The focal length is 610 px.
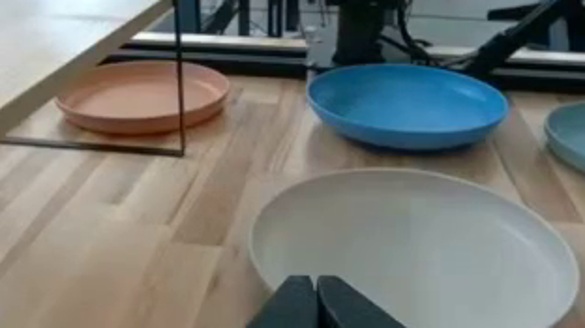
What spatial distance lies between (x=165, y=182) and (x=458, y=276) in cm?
25.3

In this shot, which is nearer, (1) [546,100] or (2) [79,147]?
(2) [79,147]

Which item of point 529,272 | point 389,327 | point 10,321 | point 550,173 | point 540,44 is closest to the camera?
point 389,327

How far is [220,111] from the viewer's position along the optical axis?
65.6 centimetres

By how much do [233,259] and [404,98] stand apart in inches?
13.08

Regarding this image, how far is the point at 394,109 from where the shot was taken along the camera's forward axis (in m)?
0.649

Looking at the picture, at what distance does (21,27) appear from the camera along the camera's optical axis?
1.252ft

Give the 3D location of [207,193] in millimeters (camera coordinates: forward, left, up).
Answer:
(494, 70, -25)

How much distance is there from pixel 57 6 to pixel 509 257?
0.362m

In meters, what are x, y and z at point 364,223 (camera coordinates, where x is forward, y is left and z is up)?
(0.442, -0.052, -0.044)

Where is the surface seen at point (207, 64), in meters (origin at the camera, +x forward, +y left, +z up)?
(0.778, 0.110, 0.125)

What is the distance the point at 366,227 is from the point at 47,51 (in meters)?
0.241

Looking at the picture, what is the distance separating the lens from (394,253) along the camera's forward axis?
41.2cm

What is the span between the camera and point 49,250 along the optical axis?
1.366ft

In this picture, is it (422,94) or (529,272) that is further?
(422,94)

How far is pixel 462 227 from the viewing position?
0.437m

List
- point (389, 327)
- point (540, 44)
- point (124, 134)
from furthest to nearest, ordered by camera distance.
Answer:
point (540, 44) → point (124, 134) → point (389, 327)

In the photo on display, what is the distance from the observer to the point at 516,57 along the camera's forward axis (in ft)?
2.573

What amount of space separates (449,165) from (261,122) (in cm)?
19.6

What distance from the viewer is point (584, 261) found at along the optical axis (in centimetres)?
42.2

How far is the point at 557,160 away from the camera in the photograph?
22.41 inches

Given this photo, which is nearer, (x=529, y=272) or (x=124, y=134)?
(x=529, y=272)

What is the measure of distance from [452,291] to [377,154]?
0.213 metres
